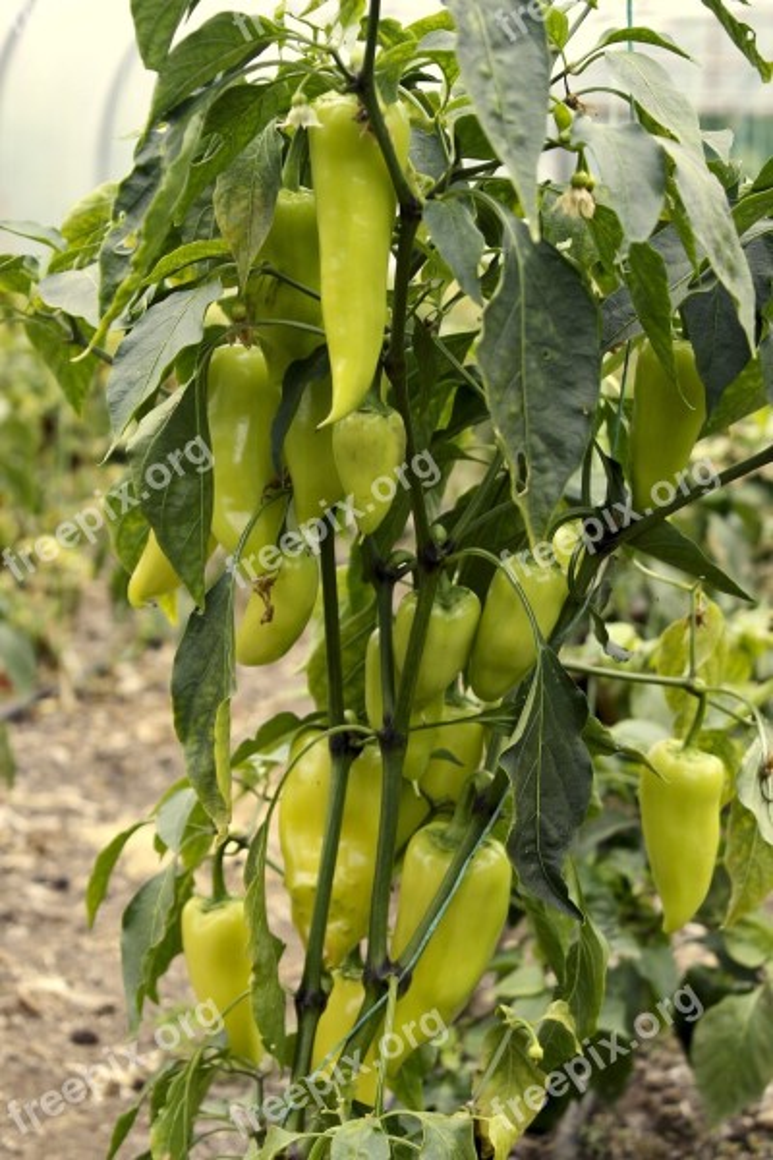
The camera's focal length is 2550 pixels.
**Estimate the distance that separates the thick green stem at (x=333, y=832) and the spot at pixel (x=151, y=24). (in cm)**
That's roughly 43.4cm.

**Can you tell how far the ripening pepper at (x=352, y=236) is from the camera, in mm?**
About 1138mm.

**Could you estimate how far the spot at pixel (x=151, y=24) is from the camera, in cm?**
Around 110.5cm.

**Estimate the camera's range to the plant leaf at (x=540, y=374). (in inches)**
43.4in or so.

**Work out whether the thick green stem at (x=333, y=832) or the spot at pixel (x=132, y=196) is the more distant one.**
It's the thick green stem at (x=333, y=832).

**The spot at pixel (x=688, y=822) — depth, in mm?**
1340mm, roughly.

